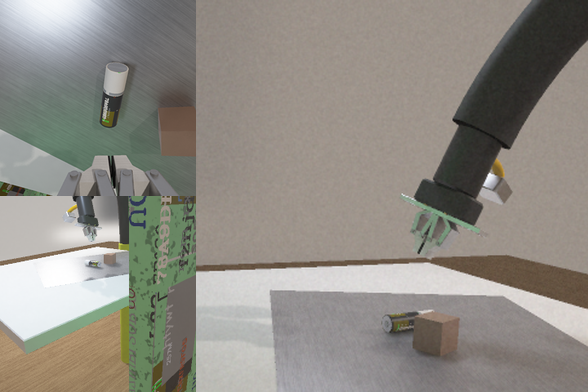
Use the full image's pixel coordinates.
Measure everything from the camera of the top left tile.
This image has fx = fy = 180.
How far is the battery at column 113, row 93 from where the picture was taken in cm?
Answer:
17.3
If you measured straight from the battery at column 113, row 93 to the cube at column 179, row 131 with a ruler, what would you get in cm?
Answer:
7.0
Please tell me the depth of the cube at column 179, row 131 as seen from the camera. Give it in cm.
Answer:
16.7
